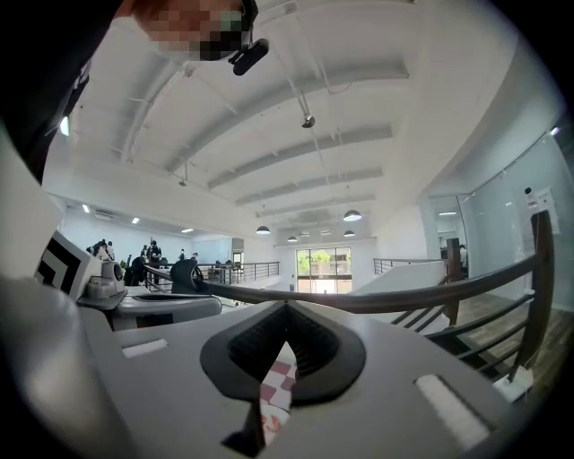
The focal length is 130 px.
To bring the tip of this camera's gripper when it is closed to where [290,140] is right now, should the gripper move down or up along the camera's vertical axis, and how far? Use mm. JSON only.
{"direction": "up", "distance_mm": 2177}

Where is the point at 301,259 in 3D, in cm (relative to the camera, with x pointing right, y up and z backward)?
(63.6, -118.7, -606.4)

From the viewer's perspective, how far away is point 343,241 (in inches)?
217.45

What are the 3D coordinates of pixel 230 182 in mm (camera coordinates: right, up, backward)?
(-1857, 1670, -4098)

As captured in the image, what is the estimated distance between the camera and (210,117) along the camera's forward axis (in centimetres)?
184.4

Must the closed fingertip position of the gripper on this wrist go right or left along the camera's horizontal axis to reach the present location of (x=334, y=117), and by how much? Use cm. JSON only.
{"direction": "right", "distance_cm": 91.5}

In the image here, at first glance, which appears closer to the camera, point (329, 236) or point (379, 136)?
point (379, 136)

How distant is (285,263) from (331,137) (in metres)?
5.144

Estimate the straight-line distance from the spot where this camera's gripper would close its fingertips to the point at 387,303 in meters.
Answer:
0.545

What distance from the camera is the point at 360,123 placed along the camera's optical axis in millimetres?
2165

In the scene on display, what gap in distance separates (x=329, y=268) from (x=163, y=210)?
245.61 inches

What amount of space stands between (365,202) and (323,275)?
3531 millimetres

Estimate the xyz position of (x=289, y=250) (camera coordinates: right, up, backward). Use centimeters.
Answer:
(6.9, -79.2, -619.7)

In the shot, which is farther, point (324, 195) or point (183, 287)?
point (324, 195)

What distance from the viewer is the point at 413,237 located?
8.391ft

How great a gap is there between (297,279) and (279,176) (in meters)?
4.389

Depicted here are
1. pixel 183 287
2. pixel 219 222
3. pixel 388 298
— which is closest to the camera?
pixel 388 298

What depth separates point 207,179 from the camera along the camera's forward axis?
3.890 m

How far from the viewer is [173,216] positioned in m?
3.267

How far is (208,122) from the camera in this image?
193.3 cm

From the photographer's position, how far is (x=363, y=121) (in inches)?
82.67

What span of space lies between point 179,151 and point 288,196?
12.146ft

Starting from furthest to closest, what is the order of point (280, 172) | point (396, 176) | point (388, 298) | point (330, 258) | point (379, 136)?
point (330, 258)
point (280, 172)
point (396, 176)
point (379, 136)
point (388, 298)

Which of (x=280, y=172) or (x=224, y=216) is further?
(x=224, y=216)

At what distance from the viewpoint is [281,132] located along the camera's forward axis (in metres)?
2.498

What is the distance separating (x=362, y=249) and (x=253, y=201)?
4.788 m

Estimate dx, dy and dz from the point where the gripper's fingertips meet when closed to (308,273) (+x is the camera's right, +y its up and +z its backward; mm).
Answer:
(949, -1748, -5749)
